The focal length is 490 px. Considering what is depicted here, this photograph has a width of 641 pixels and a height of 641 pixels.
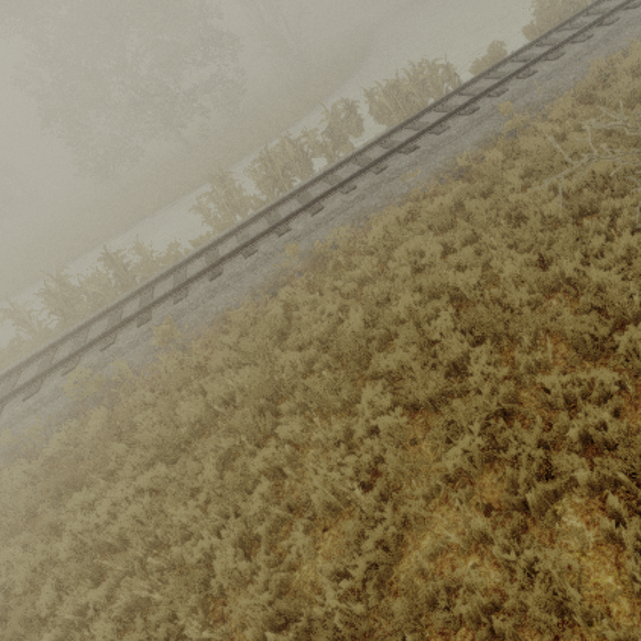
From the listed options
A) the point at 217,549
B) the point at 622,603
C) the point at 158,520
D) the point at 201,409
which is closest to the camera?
the point at 622,603

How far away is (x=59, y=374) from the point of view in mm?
12551

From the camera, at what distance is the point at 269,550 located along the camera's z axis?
6.32 m

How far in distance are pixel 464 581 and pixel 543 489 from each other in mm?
1132

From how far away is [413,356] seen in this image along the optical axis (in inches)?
273

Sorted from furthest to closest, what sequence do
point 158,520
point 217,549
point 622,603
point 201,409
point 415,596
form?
point 201,409 > point 158,520 > point 217,549 > point 415,596 > point 622,603

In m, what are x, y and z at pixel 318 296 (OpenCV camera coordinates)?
(-0.01, -0.52, 9.83)

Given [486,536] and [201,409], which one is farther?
[201,409]

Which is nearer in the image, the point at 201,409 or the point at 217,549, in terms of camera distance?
the point at 217,549

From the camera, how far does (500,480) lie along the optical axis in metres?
5.39

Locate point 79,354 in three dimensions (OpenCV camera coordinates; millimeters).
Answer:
(-5739, 709, 12663)

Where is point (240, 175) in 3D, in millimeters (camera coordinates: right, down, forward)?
(-3809, -7151, 23413)

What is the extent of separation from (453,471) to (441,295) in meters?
2.76

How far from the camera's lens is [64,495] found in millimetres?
8884

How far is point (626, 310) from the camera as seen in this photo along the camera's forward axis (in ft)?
18.8

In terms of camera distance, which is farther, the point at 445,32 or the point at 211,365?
the point at 445,32

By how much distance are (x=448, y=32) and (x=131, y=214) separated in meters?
20.9

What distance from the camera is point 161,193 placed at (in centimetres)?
2624

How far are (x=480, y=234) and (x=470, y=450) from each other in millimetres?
4680

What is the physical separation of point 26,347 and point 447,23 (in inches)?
1158

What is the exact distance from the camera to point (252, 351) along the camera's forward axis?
925 centimetres
